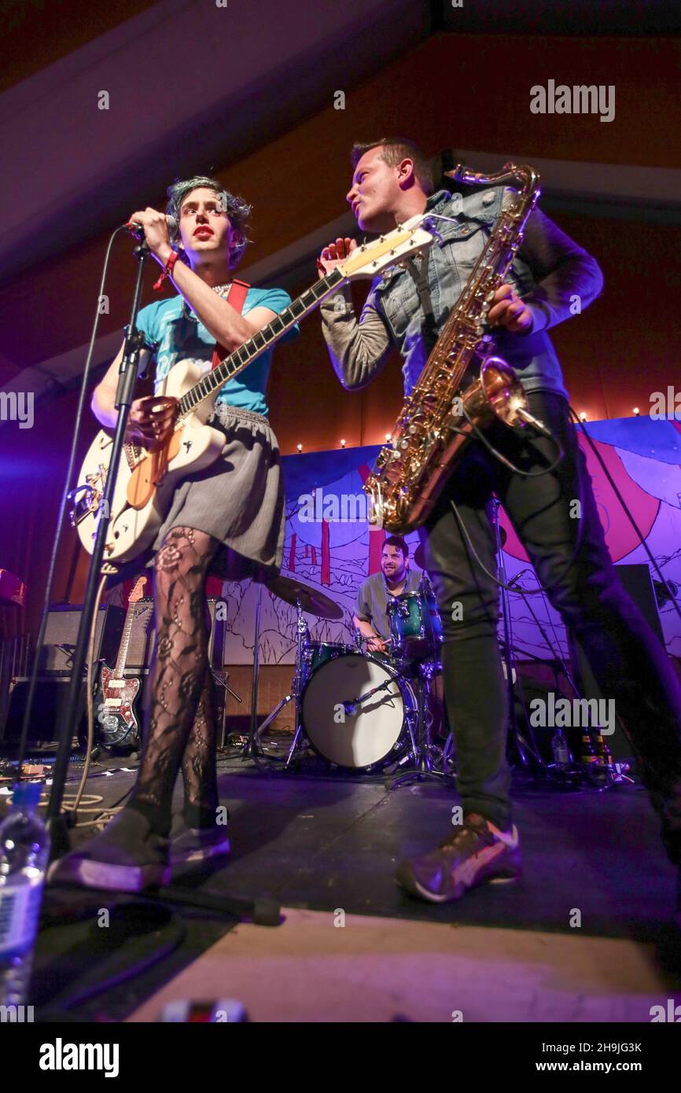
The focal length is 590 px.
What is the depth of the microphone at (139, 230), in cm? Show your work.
Edge pixels: (128, 227), (178, 227)
Physical size parallel to the image plane ≈ 17.4 cm
Size in pixels = 178 - 128 = 50 px
Depth = focal length · physical size / size in pixels = 590 · 17.4 / 50 = 205.3 cm
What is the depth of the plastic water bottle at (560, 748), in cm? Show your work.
Edge pixels: (556, 729), (567, 767)
Physical size parallel to the image plane ≈ 33.7 cm
Size in pixels = √((567 - 556)² + (767 - 729)²) = 40 px
Depth = focal length · physical size / size in pixels = 590 · 33.7 / 40 = 497.1 cm
